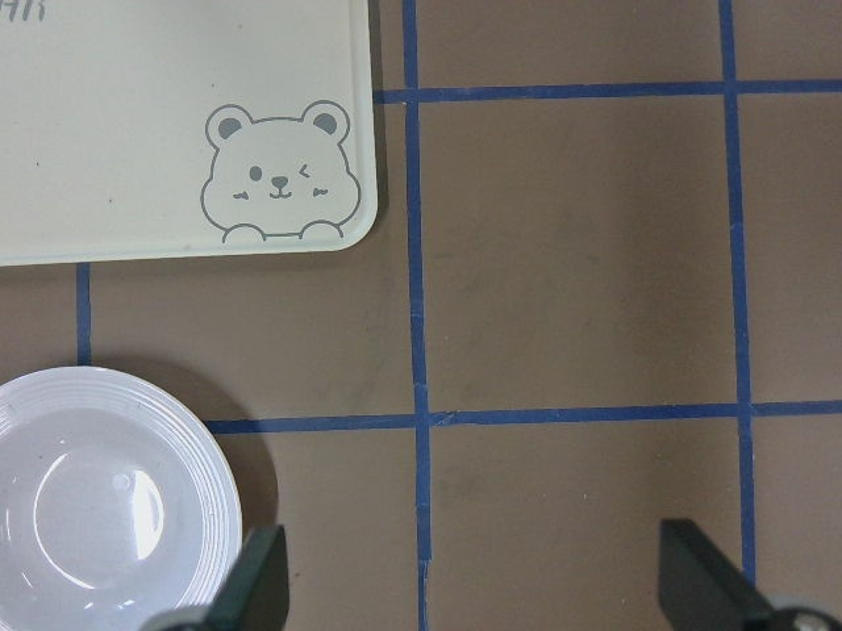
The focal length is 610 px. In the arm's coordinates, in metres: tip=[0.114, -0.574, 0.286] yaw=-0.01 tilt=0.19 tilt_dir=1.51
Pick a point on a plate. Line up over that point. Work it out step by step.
Plate: pixel (121, 525)
Where the gripper would land: (438, 425)
Gap right in the image ≈ -0.232 m
Gap up in the image ≈ -0.067 m
Image right, in the arm's axes = (cos(yaw), sin(yaw)) = (cos(-0.01), sin(-0.01)) = (1.000, -0.010)
Image up, in the arm's axes = (-sin(yaw), cos(yaw)) = (0.010, 1.000)
Move = gap right × image right + gap up × image up = -0.232 × (1.000, -0.010) + (-0.067) × (0.010, 1.000) = (-0.233, -0.065) m
Goal = tip + move = (0.114, -0.574) + (-0.233, -0.065) = (-0.119, -0.639) m
Distance to move = √((-0.233)² + (-0.065)²) = 0.242 m
Lined up already (within 0.02 m)? 0.242 ≥ 0.02, so no
